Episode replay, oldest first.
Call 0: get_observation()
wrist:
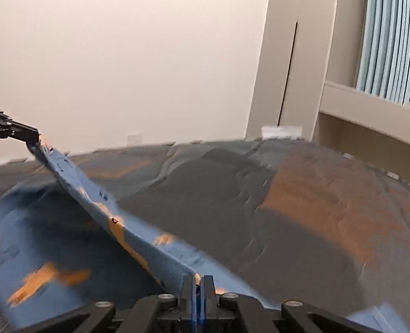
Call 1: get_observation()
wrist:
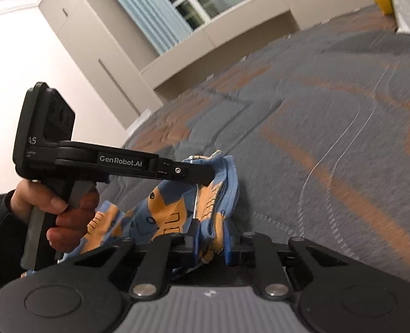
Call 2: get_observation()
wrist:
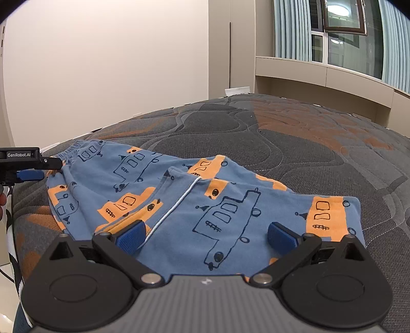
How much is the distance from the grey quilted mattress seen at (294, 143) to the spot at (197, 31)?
~186 centimetres
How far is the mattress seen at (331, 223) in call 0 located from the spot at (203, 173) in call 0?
~30 centimetres
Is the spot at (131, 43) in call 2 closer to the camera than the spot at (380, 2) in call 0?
Yes
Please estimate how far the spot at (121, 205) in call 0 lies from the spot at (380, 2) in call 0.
~241 centimetres
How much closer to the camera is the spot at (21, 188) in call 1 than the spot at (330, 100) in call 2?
140 centimetres
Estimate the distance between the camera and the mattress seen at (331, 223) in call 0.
~52 centimetres
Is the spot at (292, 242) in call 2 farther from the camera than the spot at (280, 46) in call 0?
No
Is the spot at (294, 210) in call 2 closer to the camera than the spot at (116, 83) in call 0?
Yes
